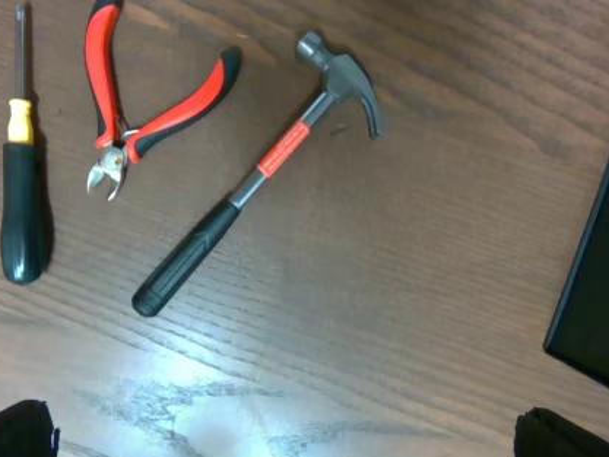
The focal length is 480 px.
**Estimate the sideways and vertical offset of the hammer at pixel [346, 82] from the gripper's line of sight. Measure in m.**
right by 0.033 metres, then up by 0.047 metres

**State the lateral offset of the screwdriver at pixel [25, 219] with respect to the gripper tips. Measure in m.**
left by 0.140 metres

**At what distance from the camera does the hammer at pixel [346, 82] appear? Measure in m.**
around 0.258 metres

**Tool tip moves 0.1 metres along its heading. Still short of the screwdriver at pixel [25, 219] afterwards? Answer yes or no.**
yes

